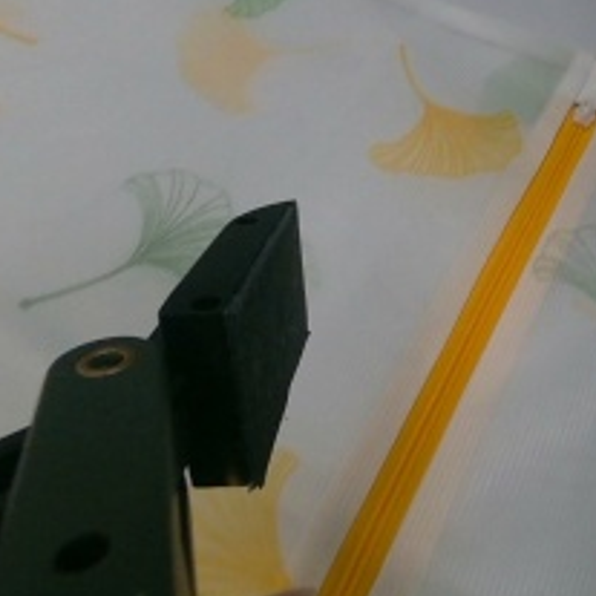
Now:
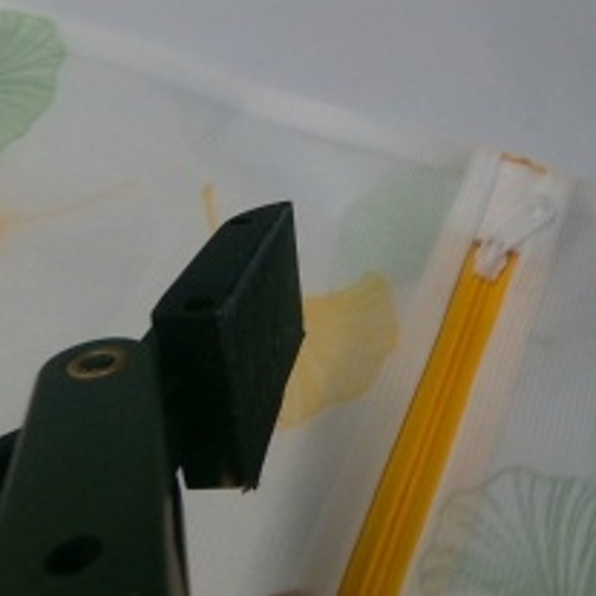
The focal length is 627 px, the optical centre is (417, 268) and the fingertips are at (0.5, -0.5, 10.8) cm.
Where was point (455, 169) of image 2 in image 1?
[561, 66]
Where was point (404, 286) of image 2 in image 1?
[526, 121]
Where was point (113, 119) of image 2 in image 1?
[334, 5]
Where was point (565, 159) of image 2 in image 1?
out of view
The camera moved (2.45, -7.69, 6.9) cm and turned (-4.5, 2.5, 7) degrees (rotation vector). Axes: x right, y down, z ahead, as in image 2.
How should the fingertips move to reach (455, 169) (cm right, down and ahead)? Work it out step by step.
In image 1: (561, 66)
Lens distortion: small
Corrected for the turn = (561, 66) rotated by (4.5, -2.5, -7) degrees = (507, -3)
Shift in y = -3 − 169 = -172 px
Pixels from centre = -3 − 268 = -271 px
Depth = (focal length × move down − pixels from centre × move ahead) / shift = (627 × (-7.69) − (-271) × 6.9) / (-172) = (-4821.63 − (-1869.9)) / (-172) = -2951.73 / (-172) = 17.2 cm
Right of the camera = (x − centre x) × depth / focal length = (455 − 417) × 17.2 / 627 = 1.0 cm
Down from the camera = (y − centre y) × depth / focal length = (169 − 268) × 17.2 / 627 = -2.7 cm
From the fingertips = (right, down, depth) − fingertips = (1.0, -2.7, 17.2) − (0.5, -0.5, 10.8) = (0.5, -2.2, 6.4) cm
Is that point where the fingertips would close? no
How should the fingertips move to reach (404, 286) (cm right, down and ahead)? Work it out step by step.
In image 1: (526, 121)
Lens distortion: small
Corrected for the turn = (526, 121) rotated by (4.5, -2.5, -7) degrees = (478, 58)
Shift in y = 58 − 286 = -228 px
Pixels from centre = 58 − 268 = -210 px
Depth = (focal length × move down − pixels from centre × move ahead) / shift = (627 × (-7.69) − (-210) × 6.9) / (-228) = (-4821.63 − (-1449)) / (-228) = -3372.63 / (-228) = 14.8 cm
Right of the camera = (x − centre x) × depth / focal length = (404 − 417) × 14.8 / 627 = -0.3 cm
Down from the camera = (y − centre y) × depth / focal length = (286 − 268) × 14.8 / 627 = 0.4 cm
From the fingertips = (right, down, depth) − fingertips = (-0.3, 0.4, 14.8) − (0.5, -0.5, 10.8) = (-0.8, 0.9, 4.0) cm
Is that point where the fingertips would close? no
